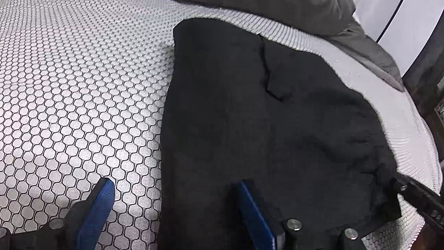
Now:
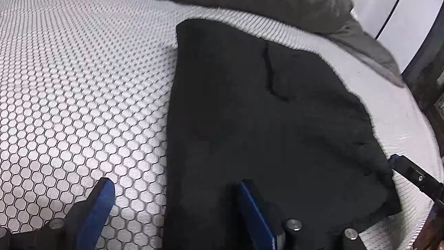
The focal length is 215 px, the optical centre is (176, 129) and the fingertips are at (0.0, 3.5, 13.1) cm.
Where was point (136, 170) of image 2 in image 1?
[135, 174]
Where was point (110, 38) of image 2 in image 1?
[110, 36]
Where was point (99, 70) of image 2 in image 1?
[98, 69]
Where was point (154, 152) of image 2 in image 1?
[153, 155]
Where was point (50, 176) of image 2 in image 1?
[46, 179]
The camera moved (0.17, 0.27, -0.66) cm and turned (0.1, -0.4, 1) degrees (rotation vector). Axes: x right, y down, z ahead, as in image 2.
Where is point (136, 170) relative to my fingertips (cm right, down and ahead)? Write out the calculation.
Match in image 1: (135, 174)
Lens distortion: small
With the camera's turn undone = (135, 174) rotated by (-0.1, 0.4, -1) degrees = (137, 175)
Shift in y = 175 - 170 = 5 px, too small to triangulate
Depth ≈ 16.9 cm
Right of the camera = (x - centre x) * depth / focal length = (136 - 176) * 16.9 / 215 = -3.1 cm
Down from the camera = (y - centre y) * depth / focal length = (170 - 129) * 16.9 / 215 = 3.2 cm
Offset = (right, down, depth) - fingertips = (-3.1, 3.2, 16.9) - (0.0, 3.5, 13.1) = (-3.1, -0.3, 3.8) cm
Between the fingers? no
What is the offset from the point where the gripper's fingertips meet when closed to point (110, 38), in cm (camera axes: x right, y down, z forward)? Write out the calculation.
Match in image 1: (110, 36)
Lens distortion: too large to triangulate
Depth ≈ 27.5 cm
Right of the camera ≈ -9.4 cm
Down from the camera ≈ -12.9 cm
Offset = (right, down, depth) - fingertips = (-9.4, -12.9, 27.5) - (0.0, 3.5, 13.1) = (-9.4, -16.4, 14.4) cm
Between the fingers? no
